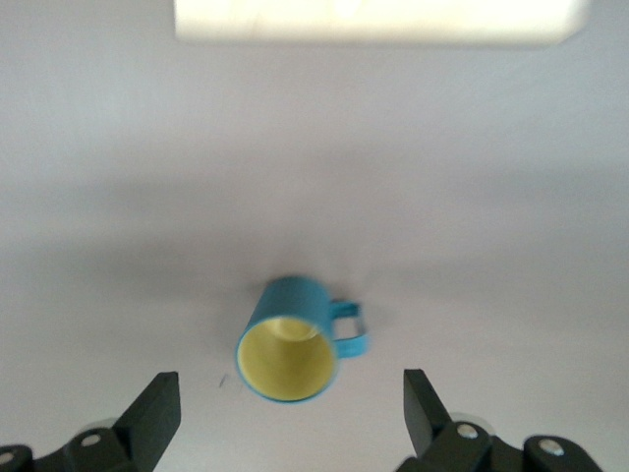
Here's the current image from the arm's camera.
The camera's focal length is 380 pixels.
farther-by the spot at 510,336 vs the spot at 335,34 ... 7 cm.
the cup at pixel 290,341 depth from viewpoint ... 38 cm.
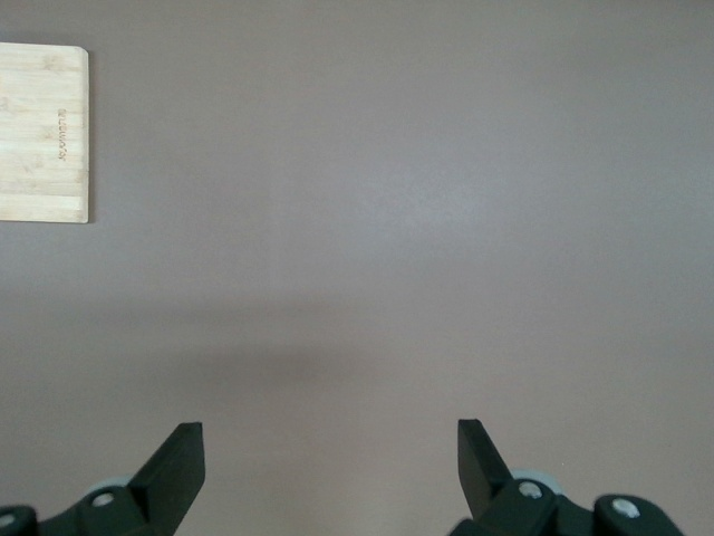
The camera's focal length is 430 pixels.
the cutting board at pixel 44,133 depth from viewpoint ... 59 cm.
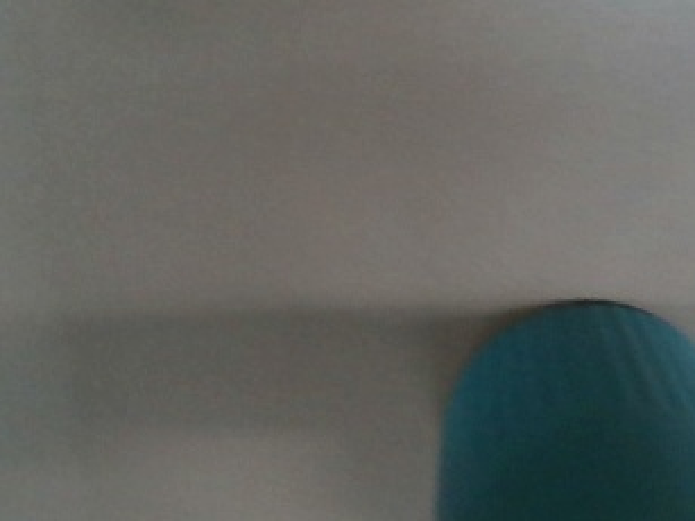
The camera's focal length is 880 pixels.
the spot at 247,352 depth from viewpoint ... 22 cm.
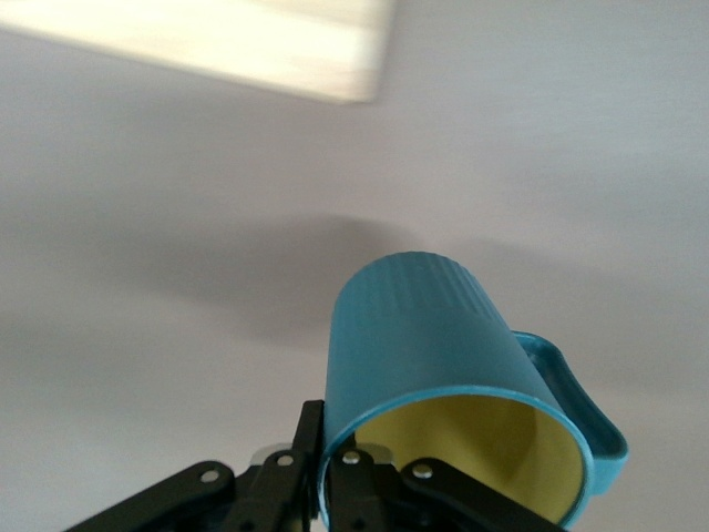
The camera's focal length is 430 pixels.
the spot at 280,170 depth from viewpoint ... 27 cm.
